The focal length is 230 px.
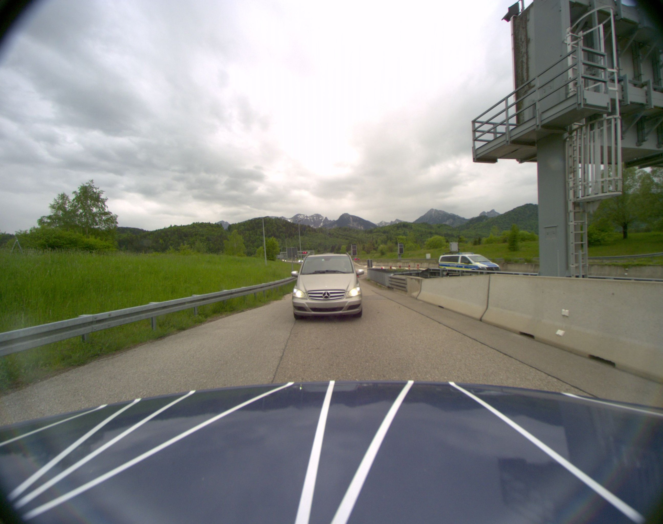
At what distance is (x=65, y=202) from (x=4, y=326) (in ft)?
128

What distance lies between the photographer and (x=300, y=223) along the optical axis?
5077 cm

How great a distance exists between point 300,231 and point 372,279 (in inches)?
1367

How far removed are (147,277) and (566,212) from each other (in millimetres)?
14390

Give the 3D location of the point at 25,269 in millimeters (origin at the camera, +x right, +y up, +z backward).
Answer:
(-10294, -170, -7813)

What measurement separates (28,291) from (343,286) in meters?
8.12

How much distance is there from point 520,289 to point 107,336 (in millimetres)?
7976

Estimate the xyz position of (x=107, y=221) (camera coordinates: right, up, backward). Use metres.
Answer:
(-30.51, 5.77, -31.58)

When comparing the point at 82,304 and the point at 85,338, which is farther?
the point at 82,304

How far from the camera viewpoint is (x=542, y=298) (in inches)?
167

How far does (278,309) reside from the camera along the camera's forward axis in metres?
8.70

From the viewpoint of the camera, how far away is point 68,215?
28.5 m

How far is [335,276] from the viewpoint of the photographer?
21.4ft

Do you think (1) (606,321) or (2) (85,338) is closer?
(1) (606,321)

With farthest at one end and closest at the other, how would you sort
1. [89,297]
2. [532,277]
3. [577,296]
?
[532,277] > [89,297] > [577,296]

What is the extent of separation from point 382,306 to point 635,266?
59.5ft

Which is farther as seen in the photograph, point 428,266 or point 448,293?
point 428,266

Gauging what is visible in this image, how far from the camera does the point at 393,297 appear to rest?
10.7 metres

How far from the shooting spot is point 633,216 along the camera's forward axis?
33.7 m

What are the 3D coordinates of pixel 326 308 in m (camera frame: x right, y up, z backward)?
(-0.15, -1.08, -5.69)

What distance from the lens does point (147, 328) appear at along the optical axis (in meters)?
5.36

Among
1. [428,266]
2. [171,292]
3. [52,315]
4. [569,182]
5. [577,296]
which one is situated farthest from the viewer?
[428,266]

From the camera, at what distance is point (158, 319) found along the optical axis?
17.3ft
